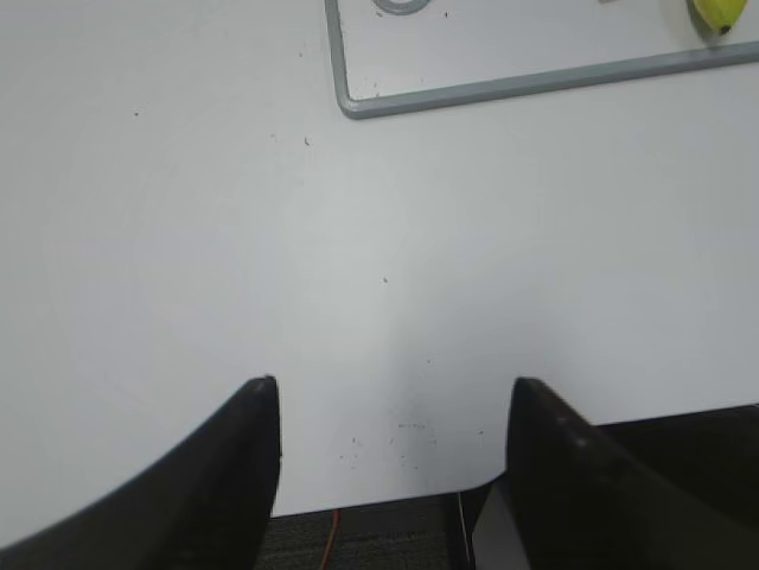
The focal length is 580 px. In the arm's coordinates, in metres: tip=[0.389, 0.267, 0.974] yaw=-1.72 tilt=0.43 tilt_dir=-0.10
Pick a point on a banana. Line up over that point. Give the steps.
Banana: at (726, 18)
Spot straight below the gripper: (395, 347)
Error right in the image ≈ 0.172 m
Error up in the image ≈ 0.176 m
Image right, in the arm's axes = (cos(yaw), sin(yaw)) = (cos(-1.72), sin(-1.72)) = (-0.149, -0.989)
Image up, in the arm's axes = (-sin(yaw), cos(yaw)) = (0.989, -0.149)
Move = error right · image right + error up · image up = 0.172 · (-0.149, -0.989) + 0.176 · (0.989, -0.149) = (0.148, -0.196) m
Target = tip + move = (0.389, 0.267) + (0.148, -0.196) = (0.537, 0.071) m
Length of the move = √(0.148² + (-0.196)²) = 0.246 m
Lined up already (within 0.02 m)? 0.246 ≥ 0.02, so no
